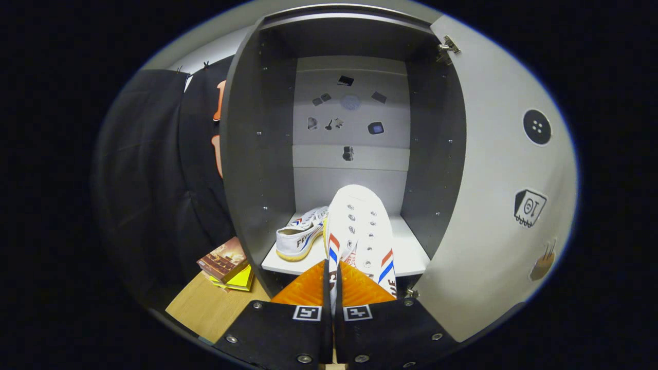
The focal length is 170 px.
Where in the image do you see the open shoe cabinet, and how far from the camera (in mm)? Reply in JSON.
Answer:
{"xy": [256, 154], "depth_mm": 269}

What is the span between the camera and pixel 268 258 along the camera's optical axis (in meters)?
0.29

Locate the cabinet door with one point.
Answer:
(493, 205)

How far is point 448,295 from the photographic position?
0.564 ft

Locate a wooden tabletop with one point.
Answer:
[215, 309]

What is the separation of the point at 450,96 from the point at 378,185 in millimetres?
355

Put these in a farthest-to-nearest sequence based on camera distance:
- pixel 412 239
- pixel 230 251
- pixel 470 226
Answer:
pixel 230 251 → pixel 412 239 → pixel 470 226

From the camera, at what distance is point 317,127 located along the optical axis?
45.3 centimetres

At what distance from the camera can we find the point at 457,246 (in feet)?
0.64

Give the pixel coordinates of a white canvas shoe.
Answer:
(362, 230)

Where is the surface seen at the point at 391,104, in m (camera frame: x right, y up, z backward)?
(0.171, 0.295, -0.414)

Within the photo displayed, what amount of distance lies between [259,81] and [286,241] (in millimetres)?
344

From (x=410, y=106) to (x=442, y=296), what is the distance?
1.793ft

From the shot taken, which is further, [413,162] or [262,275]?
[413,162]

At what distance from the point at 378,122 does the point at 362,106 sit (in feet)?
0.23

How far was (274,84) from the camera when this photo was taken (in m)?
0.28

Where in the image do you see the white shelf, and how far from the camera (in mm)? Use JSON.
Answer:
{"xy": [411, 251], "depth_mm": 337}

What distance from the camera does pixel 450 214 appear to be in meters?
0.25

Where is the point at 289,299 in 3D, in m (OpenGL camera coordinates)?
(-0.027, -0.075, -0.080)

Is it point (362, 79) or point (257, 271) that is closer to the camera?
point (257, 271)

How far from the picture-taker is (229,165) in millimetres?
193

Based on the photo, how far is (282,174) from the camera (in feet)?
1.35
